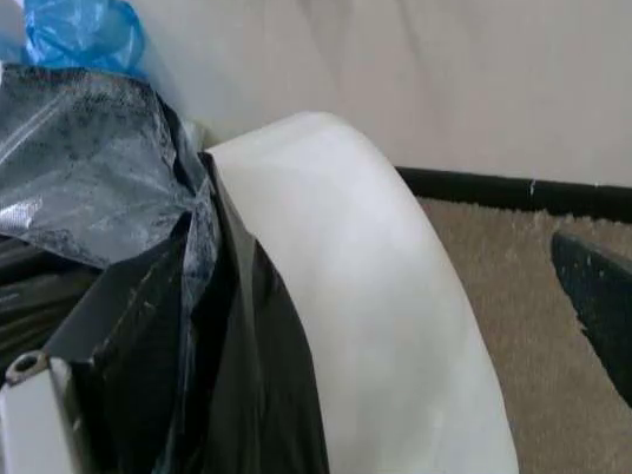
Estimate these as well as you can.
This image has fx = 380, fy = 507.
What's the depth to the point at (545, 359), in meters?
It's 0.482 m away.
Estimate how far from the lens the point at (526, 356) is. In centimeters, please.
49.3 cm.
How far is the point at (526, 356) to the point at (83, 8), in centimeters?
About 79.1 cm.
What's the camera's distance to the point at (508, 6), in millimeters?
Maybe 382 mm.
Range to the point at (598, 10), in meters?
That's 0.347 m.
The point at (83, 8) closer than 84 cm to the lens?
yes
